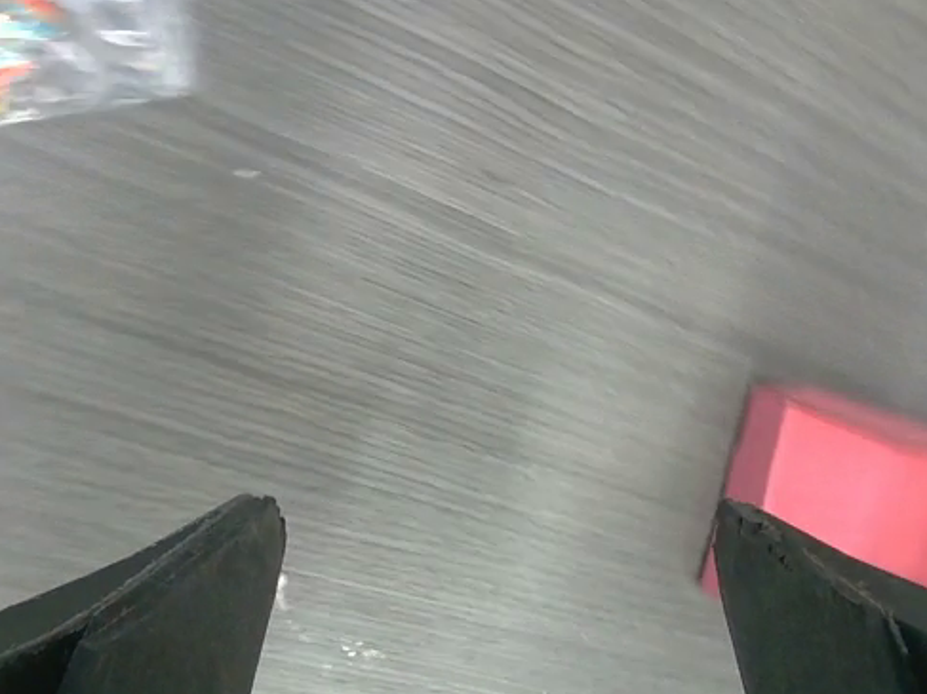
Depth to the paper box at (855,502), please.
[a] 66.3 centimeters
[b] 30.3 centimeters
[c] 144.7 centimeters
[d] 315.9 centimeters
b
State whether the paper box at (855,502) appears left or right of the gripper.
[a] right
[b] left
a
